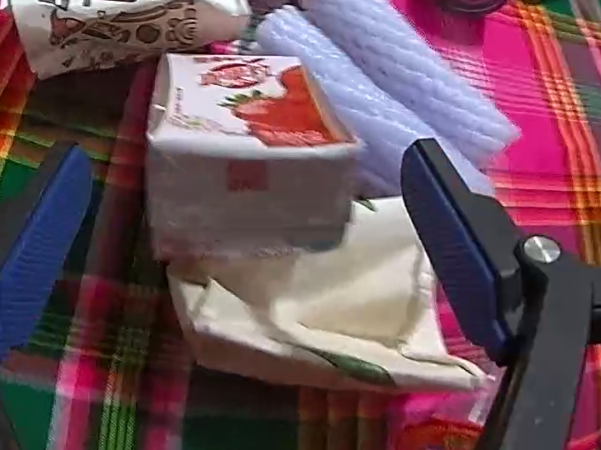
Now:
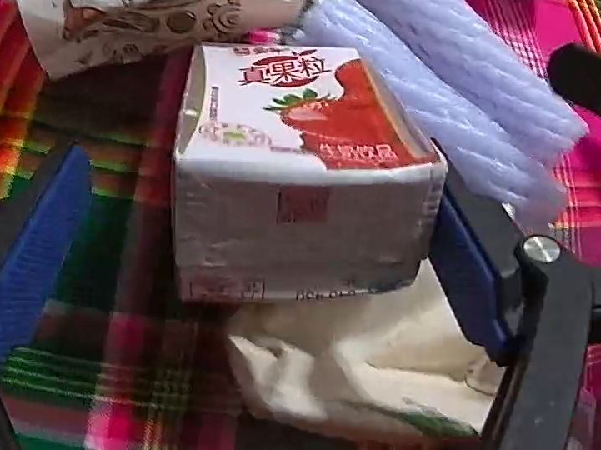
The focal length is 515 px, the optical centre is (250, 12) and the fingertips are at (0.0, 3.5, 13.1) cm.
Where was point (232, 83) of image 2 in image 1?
[193, 85]
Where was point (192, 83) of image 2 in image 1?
[160, 85]
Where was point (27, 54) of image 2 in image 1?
[20, 59]
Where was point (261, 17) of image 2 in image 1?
[214, 29]
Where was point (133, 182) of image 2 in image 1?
[107, 168]
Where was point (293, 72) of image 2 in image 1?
[244, 76]
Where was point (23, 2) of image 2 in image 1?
[18, 15]
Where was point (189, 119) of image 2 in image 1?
[158, 112]
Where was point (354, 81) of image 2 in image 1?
[294, 83]
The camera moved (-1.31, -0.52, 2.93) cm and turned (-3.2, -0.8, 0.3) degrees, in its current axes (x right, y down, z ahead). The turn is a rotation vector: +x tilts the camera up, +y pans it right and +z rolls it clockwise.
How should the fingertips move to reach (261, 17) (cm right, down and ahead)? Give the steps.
In image 1: (214, 29)
Lens distortion: small
With the camera's turn undone = (214, 29) rotated by (3.2, 0.8, -0.3) degrees = (221, 0)
Disparity in x = 221 - 261 = -40 px
Pixels from centre = 221 - 250 = -29 px
Depth = (focal length × move right - pixels from centre × move ahead) / disparity = (515 × (-1.31) - (-29) × 2.93) / (-40) = (-674.65 - (-84.97)) / (-40) = -589.68 / (-40) = 14.7 cm
Right of the camera = (x - centre x) × depth / focal length = (261 - 250) × 14.7 / 515 = 0.3 cm
Down from the camera = (y - centre y) × depth / focal length = (17 - 12) × 14.7 / 515 = 0.1 cm
Offset = (right, down, depth) - fingertips = (0.3, 0.1, 14.7) - (0.0, 3.5, 13.1) = (0.3, -3.4, 1.6) cm
Between the fingers? no
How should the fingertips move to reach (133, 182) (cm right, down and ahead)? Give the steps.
In image 1: (107, 168)
Lens distortion: noticeable, but triangulation still works here
With the camera's turn undone = (107, 168) rotated by (3.2, 0.8, -0.3) degrees = (118, 137)
Disparity in y = 137 - 182 = -45 px
Pixels from centre = 137 - 12 = 125 px
Depth = (focal length × move down - pixels from centre × move ahead) / disparity = (515 × (-0.52) - 125 × 2.93) / (-45) = (-267.8 - 366.25) / (-45) = -634.05 / (-45) = 14.1 cm
Right of the camera ≈ -3.4 cm
Down from the camera ≈ 4.9 cm
Offset = (right, down, depth) - fingertips = (-3.4, 4.9, 14.1) - (0.0, 3.5, 13.1) = (-3.4, 1.4, 1.0) cm
Between the fingers? maybe
